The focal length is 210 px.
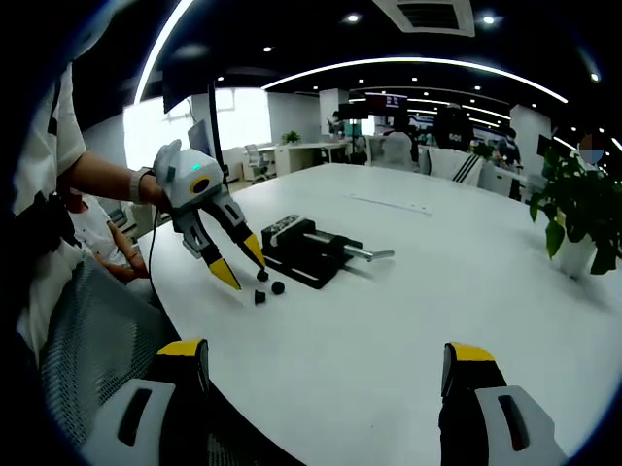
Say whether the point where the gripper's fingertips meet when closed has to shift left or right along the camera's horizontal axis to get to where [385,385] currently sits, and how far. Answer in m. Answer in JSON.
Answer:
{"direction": "right", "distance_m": 0.057}

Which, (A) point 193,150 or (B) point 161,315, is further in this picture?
(B) point 161,315

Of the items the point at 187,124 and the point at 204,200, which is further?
the point at 187,124

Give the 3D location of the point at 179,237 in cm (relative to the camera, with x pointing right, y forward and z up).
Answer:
(-39.0, 46.7, 2.7)

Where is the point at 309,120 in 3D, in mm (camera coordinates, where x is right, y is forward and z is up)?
(-375, 5454, 3872)

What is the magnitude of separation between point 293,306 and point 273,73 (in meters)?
5.364

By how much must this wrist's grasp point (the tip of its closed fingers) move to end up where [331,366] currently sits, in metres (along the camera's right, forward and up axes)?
(0.006, 0.059, -0.060)

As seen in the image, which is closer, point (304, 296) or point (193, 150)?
point (193, 150)

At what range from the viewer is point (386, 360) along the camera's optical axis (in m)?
0.184

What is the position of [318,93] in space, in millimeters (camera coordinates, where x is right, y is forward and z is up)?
(-108, 5036, 4710)

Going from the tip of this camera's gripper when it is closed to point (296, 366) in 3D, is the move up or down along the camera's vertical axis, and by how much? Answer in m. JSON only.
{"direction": "down", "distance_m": 0.061}

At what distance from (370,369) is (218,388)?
16.0 cm

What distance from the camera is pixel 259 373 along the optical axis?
0.177 m

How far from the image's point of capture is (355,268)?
1.064 feet

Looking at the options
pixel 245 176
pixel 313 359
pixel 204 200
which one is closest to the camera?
pixel 313 359

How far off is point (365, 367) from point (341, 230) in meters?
0.302

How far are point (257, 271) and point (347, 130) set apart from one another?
13.803 feet

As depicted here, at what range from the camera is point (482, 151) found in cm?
203.8

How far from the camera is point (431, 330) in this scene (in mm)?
207

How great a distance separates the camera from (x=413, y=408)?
13.2 cm

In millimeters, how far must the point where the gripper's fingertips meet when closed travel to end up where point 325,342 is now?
96

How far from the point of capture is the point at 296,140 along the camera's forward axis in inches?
160.20

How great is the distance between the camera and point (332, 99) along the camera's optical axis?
4.783m

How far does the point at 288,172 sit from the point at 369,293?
402.5 centimetres

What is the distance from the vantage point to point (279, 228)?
0.348m

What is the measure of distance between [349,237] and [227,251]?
24.9 centimetres

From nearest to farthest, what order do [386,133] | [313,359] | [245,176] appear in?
[313,359] → [386,133] → [245,176]
